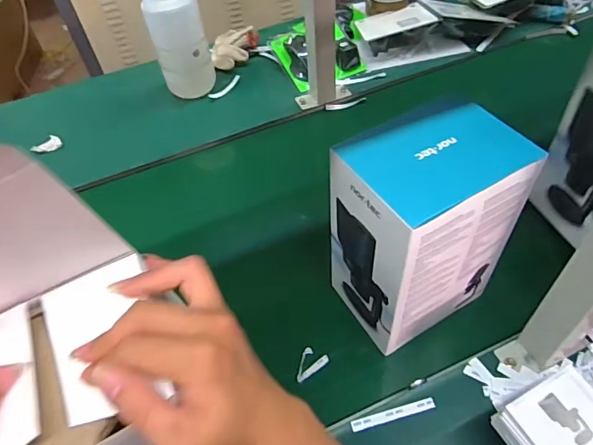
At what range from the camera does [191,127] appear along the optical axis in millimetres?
825

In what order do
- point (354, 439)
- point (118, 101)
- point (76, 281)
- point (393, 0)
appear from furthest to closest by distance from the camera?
1. point (393, 0)
2. point (118, 101)
3. point (354, 439)
4. point (76, 281)

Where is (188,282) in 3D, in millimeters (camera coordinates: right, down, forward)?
(-71, 39, 296)

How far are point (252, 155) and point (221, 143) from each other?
64 mm

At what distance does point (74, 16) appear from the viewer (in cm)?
169.4

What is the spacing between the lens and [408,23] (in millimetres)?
912

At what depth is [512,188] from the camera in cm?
37.9

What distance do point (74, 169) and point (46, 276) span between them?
0.534 m

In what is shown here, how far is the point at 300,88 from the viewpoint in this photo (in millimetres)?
881

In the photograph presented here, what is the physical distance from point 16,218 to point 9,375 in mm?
102

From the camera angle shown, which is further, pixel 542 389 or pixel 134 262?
pixel 542 389

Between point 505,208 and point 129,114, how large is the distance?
69.8 centimetres

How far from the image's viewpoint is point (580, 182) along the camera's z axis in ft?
1.767

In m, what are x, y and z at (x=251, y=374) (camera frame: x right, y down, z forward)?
(-0.029, 0.097, 0.287)

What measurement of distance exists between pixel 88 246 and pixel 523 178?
13.58 inches

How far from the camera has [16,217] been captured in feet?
0.841

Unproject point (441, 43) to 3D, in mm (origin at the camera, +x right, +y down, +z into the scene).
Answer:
(305, -376, 940)

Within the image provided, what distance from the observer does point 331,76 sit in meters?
0.804

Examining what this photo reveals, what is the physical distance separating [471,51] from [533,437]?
29.74 inches

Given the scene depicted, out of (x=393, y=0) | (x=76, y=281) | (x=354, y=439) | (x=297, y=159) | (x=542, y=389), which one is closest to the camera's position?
(x=76, y=281)

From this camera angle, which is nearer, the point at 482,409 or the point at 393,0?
the point at 482,409

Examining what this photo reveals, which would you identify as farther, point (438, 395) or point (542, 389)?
point (438, 395)

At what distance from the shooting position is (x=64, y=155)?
81.4cm
